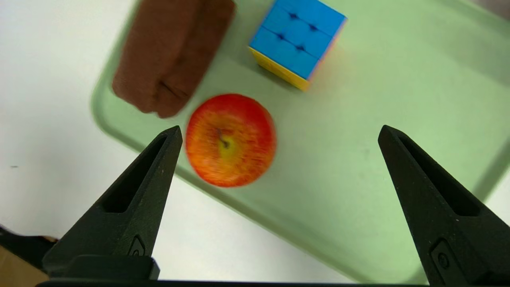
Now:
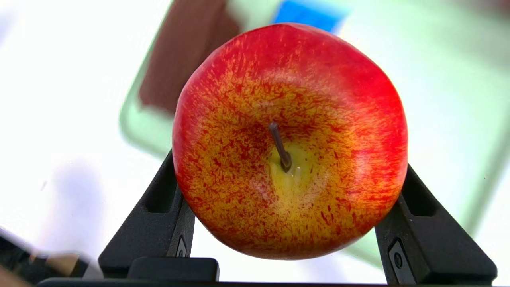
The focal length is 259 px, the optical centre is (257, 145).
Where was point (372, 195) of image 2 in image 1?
moved
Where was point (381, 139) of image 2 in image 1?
moved
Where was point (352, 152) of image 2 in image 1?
moved
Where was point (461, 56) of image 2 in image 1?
[484, 64]
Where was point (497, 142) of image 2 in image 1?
[500, 161]
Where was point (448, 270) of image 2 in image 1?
on the gripper
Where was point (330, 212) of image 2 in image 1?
moved
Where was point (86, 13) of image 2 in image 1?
out of view
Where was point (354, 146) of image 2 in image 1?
moved
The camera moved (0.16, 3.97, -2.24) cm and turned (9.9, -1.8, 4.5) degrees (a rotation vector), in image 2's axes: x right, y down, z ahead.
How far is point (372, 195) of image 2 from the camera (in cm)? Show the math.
In image 1: it moved, so can't triangulate
Depth ≈ 7.1 cm
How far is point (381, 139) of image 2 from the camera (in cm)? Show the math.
In image 1: it moved, so can't triangulate
Depth ≈ 6.9 cm
